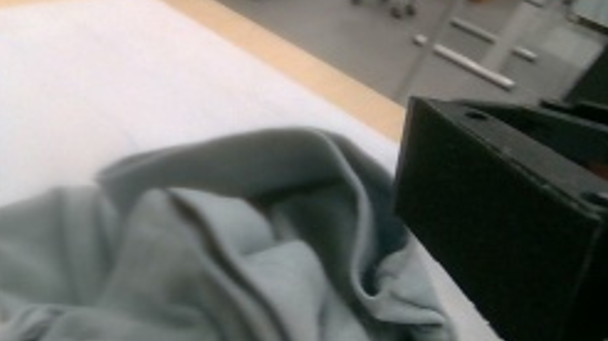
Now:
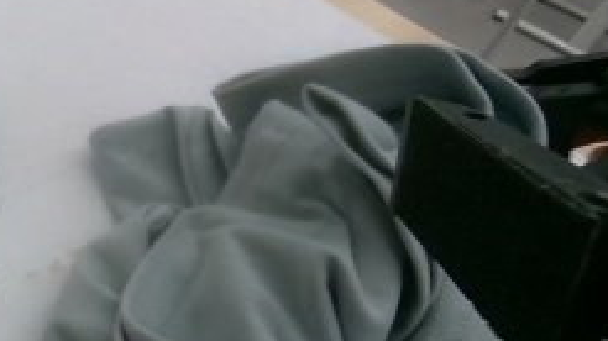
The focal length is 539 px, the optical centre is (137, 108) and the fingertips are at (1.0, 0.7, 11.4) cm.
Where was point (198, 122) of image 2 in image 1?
[87, 206]
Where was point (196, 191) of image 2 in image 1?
[83, 283]
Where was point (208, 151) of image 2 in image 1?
[95, 239]
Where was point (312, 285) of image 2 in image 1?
out of view
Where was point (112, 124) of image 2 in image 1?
out of view
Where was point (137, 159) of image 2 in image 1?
[24, 247]
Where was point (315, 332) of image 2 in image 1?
out of view
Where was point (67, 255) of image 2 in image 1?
out of view
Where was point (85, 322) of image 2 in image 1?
out of view
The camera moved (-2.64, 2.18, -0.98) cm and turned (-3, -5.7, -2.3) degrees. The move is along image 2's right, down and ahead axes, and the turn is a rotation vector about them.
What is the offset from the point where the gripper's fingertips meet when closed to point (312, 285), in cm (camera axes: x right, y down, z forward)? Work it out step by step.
Same point in image 1: out of view, so can't triangulate
Depth ~ 14.0 cm
Right of the camera = (x - centre x) * depth / focal length = (312 - 137) * 14.0 / 539 = 4.5 cm
Down from the camera = (y - centre y) * depth / focal length = (285 - 108) * 14.0 / 539 = 4.6 cm
From the fingertips = (right, down, depth) - fingertips = (4.5, 4.6, 14.0) - (1.0, 0.7, 11.4) = (3.5, 3.9, 2.6) cm
Between the fingers? no
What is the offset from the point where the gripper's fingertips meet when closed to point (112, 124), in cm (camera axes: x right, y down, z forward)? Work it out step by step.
Same point in image 1: out of view, so can't triangulate
Depth ~ 26.5 cm
Right of the camera = (x - centre x) * depth / focal length = (112 - 137) * 26.5 / 539 = -1.2 cm
Down from the camera = (y - centre y) * depth / focal length = (124 - 108) * 26.5 / 539 = 0.8 cm
From the fingertips = (right, down, depth) - fingertips = (-1.2, 0.8, 26.5) - (1.0, 0.7, 11.4) = (-2.2, 0.1, 15.1) cm
Between the fingers? no
